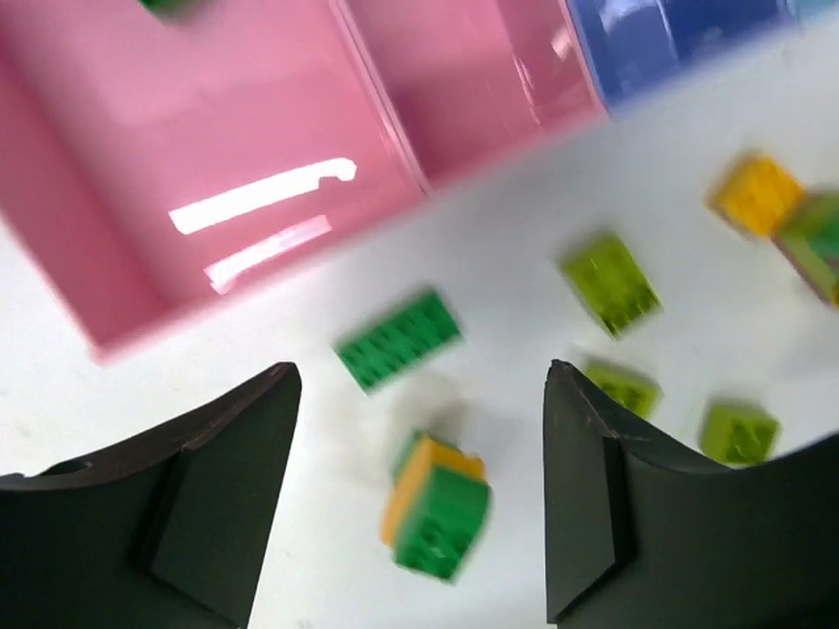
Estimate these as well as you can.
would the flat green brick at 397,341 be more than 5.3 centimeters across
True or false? false
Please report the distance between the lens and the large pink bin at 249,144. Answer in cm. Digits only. 25.2
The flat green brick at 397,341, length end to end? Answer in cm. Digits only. 6.6
